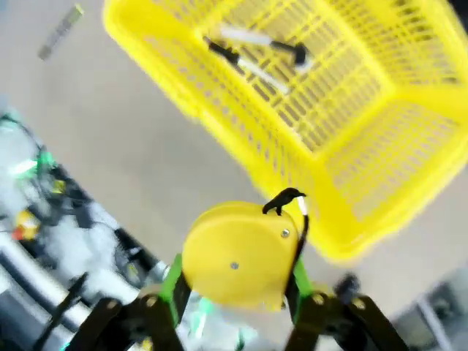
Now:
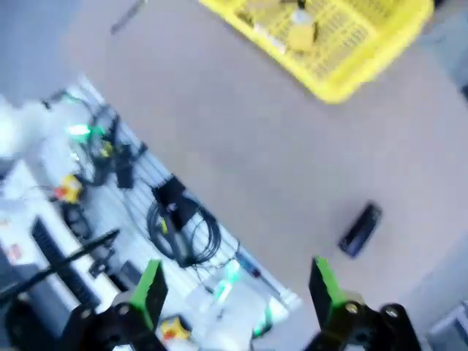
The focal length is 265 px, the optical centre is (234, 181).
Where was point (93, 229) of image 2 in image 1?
[59, 262]
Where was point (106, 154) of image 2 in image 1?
[58, 190]
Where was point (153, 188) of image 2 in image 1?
[114, 230]
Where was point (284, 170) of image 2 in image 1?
hidden
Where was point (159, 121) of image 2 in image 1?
[114, 186]
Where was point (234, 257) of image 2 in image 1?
hidden
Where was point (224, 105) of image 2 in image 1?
[194, 176]
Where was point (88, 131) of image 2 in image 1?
[35, 163]
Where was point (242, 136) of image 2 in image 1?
hidden
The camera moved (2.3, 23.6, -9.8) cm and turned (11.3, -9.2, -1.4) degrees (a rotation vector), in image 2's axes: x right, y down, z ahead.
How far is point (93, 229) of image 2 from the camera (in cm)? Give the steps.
In image 1: (59, 262)
Lens distortion: too large to triangulate
Depth by eye: about 86.9 cm
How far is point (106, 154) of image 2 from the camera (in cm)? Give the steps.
In image 1: (58, 190)
Lens distortion: too large to triangulate
Depth by eye: about 76.6 cm
